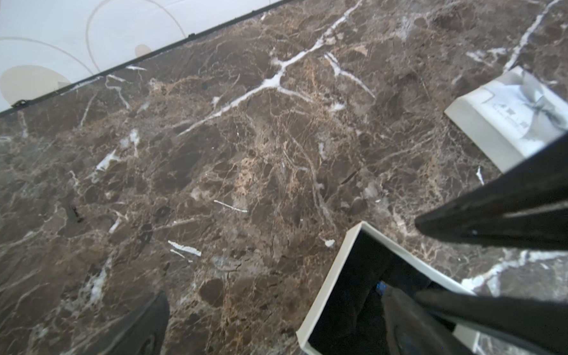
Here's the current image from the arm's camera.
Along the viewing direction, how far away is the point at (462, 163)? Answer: approximately 187 mm
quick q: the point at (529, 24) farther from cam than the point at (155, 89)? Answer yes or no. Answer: yes
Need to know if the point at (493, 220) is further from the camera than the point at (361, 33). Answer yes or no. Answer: no
